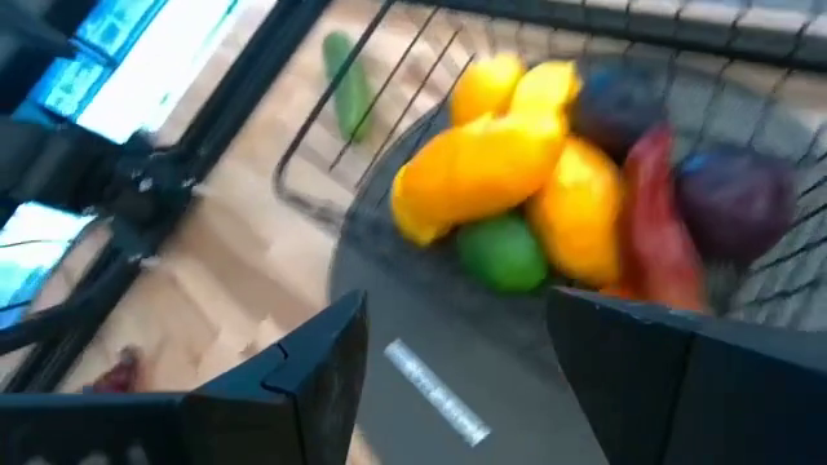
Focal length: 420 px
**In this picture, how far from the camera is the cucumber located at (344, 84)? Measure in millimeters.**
It's 434 millimeters away.

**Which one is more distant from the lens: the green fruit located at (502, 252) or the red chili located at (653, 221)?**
It would be the green fruit.

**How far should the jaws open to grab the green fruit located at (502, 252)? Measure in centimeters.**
5.2 centimeters

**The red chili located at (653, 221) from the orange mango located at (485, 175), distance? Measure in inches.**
Approximately 3.8 inches.

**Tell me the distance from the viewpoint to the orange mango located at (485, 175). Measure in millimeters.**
That's 261 millimeters.

